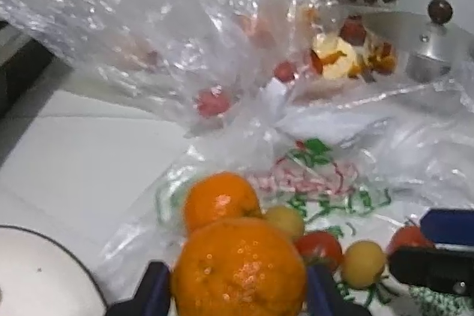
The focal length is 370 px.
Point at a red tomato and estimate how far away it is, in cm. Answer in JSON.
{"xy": [319, 247], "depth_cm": 18.7}
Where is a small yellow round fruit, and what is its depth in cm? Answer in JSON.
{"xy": [289, 217], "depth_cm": 20.4}
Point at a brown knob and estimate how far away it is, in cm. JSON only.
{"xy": [439, 8], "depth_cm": 31.2}
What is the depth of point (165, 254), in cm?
19.5
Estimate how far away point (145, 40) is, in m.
0.292
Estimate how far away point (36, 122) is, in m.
0.328
